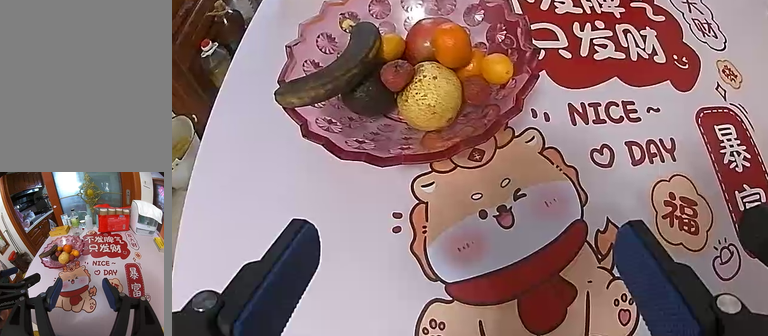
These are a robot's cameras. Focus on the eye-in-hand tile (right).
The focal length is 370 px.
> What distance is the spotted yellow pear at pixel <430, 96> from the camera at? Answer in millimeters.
348
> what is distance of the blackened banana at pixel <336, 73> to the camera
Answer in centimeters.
33
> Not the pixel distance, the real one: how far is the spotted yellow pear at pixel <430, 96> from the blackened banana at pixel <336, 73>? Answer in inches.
4
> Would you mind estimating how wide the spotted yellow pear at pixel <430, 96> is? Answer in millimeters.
56
